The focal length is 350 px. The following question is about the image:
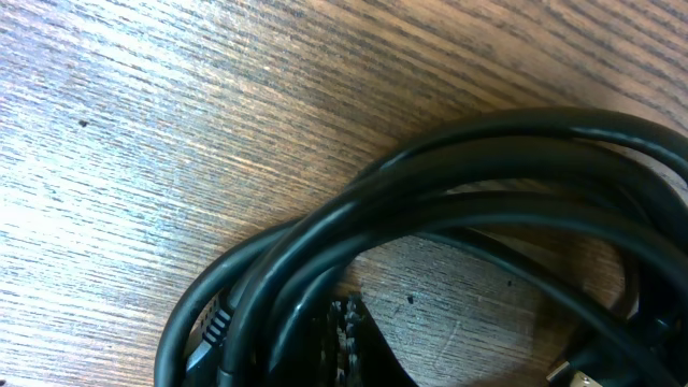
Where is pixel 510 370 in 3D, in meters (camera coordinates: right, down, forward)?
(0.054, 0.058, 0.113)

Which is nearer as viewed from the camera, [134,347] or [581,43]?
[581,43]

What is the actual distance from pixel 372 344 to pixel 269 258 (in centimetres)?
2.7

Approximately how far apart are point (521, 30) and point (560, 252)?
6.0cm

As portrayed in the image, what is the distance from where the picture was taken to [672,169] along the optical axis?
0.256 ft

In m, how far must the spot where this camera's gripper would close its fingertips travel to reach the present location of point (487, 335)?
0.05

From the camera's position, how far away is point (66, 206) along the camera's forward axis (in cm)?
7.9

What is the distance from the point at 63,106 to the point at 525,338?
135mm

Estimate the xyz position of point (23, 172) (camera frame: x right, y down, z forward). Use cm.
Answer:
(-7.0, -0.5, 7.5)

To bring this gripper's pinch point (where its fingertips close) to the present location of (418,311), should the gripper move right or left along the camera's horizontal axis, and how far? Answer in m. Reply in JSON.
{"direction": "right", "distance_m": 0.022}

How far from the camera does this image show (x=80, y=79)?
69mm

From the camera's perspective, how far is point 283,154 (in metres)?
0.08

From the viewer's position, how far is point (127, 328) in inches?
3.66

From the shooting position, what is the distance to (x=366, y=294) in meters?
0.10

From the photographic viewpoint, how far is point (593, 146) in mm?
70

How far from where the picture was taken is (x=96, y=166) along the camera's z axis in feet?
0.25

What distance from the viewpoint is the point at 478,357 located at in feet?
0.36

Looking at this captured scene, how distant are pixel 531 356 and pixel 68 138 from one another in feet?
0.46

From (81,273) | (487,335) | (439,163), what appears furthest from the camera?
(487,335)

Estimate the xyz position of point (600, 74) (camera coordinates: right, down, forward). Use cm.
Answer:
(5.8, -2.7, 7.8)

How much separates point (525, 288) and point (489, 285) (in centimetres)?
1.1

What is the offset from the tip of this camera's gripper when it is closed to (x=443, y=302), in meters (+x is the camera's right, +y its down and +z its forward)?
(0.029, -0.003, 0.004)

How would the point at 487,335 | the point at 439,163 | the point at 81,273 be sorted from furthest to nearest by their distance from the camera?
1. the point at 487,335
2. the point at 81,273
3. the point at 439,163

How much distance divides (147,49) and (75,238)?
48 millimetres

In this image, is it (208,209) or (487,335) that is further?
(487,335)

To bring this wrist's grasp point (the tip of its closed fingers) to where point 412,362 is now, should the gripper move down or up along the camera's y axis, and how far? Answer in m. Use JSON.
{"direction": "down", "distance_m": 0.018}

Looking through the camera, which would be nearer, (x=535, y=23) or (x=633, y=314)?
(x=535, y=23)
